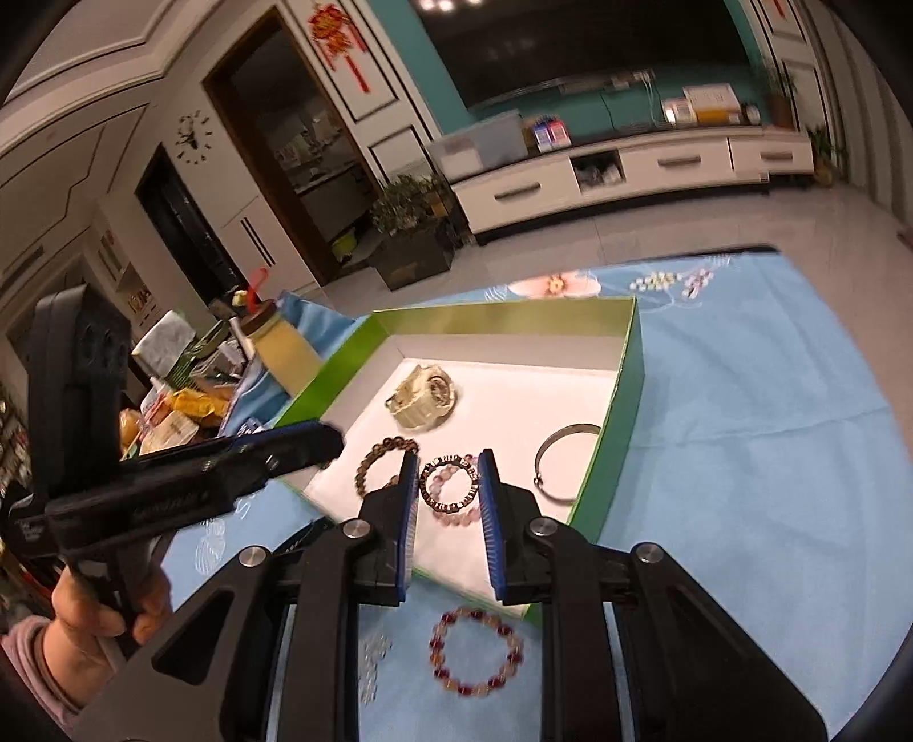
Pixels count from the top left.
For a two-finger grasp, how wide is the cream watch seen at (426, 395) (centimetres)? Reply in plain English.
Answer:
It measures about 6.2 cm.
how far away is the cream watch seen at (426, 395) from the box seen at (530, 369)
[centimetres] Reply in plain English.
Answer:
About 9.6 cm.
